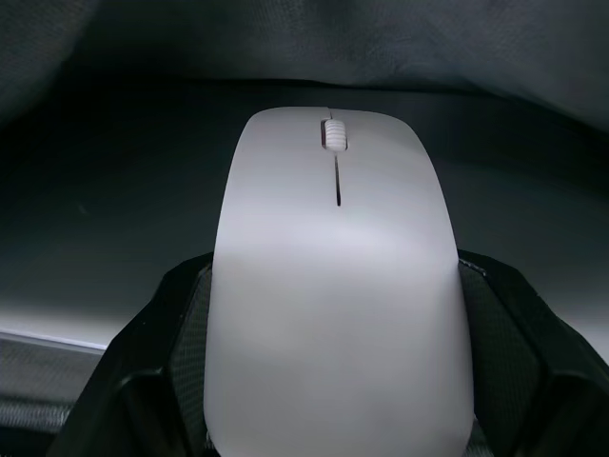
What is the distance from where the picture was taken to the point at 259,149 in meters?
0.095

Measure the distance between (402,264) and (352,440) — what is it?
0.114 feet

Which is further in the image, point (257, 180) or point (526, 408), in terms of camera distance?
point (257, 180)

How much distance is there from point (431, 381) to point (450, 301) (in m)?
0.016

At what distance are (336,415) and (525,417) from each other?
32mm

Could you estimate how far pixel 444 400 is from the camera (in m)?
0.071

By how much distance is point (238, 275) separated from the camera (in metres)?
0.075

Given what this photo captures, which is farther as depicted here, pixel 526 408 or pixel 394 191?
pixel 394 191

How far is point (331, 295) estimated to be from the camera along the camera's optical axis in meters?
0.073

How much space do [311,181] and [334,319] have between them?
0.033 meters

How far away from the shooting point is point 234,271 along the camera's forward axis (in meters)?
0.075

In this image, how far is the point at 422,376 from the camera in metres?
0.070

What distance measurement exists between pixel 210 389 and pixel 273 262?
2.7cm

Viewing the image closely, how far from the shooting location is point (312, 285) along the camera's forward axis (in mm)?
74

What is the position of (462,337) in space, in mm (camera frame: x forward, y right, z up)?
(75, 32, -22)

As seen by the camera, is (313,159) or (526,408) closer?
(526,408)

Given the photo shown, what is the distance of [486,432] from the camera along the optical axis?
2.71 inches

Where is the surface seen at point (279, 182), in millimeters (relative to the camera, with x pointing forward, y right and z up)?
(87, -6, 10)

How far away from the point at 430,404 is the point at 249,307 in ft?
0.129

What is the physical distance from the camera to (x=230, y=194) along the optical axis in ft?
0.280

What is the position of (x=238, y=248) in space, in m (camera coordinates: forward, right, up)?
(0.077, -0.013, -0.004)
